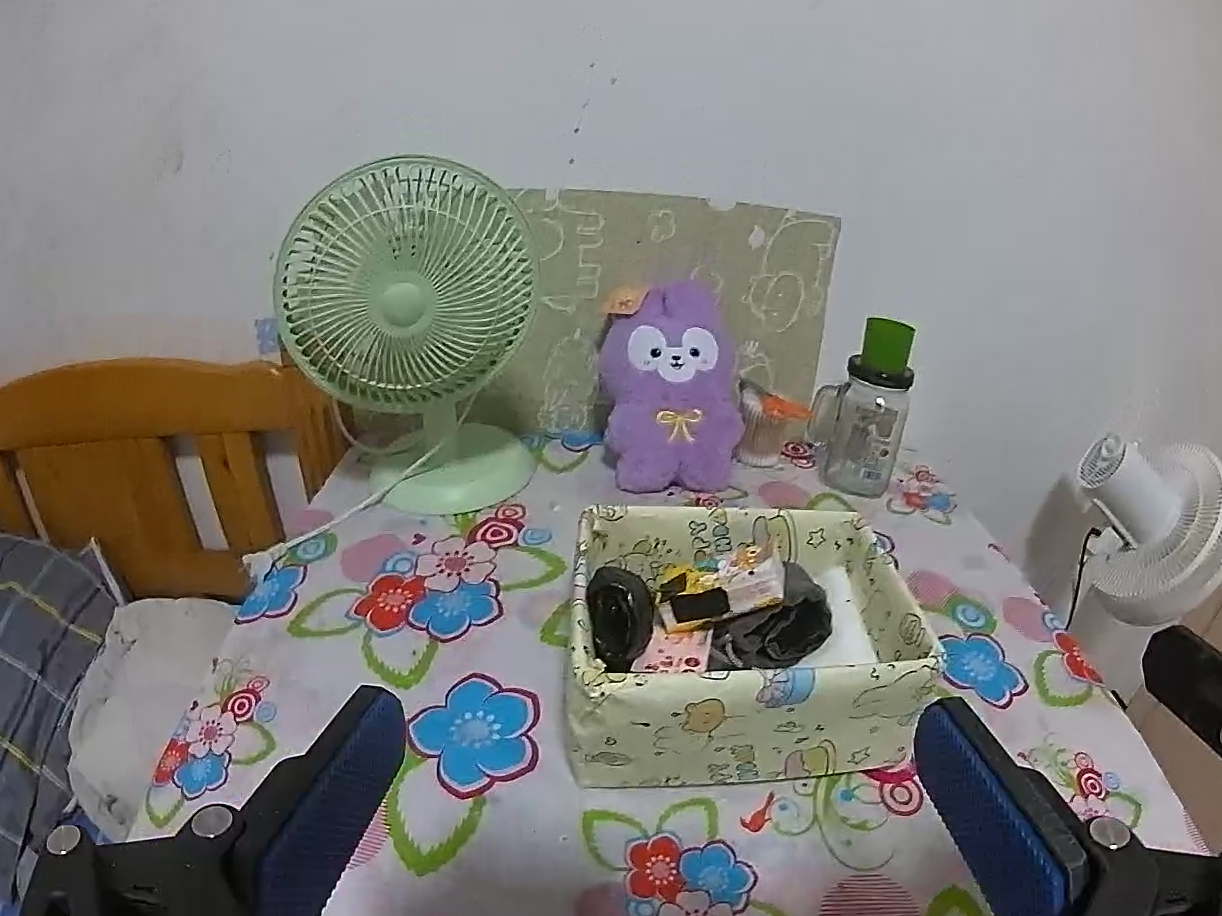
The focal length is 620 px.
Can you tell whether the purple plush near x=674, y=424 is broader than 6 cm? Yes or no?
yes

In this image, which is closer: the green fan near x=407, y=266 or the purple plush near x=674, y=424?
the green fan

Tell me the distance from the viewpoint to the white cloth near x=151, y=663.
45.3 cm

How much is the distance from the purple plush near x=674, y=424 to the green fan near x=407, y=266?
29.2 cm

